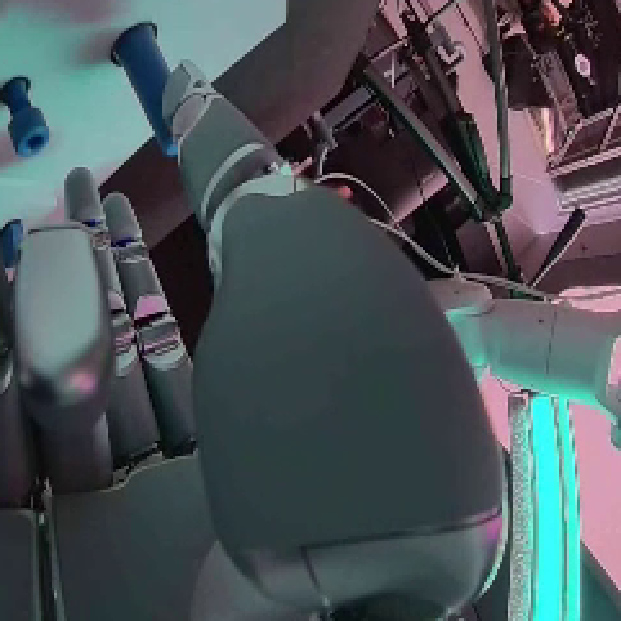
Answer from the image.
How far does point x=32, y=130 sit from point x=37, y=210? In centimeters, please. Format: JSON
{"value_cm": 11}

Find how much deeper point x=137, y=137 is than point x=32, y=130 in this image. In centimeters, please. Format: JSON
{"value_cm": 12}

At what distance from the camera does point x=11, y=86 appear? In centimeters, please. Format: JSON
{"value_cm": 7}

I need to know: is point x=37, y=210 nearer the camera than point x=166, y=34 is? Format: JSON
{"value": false}

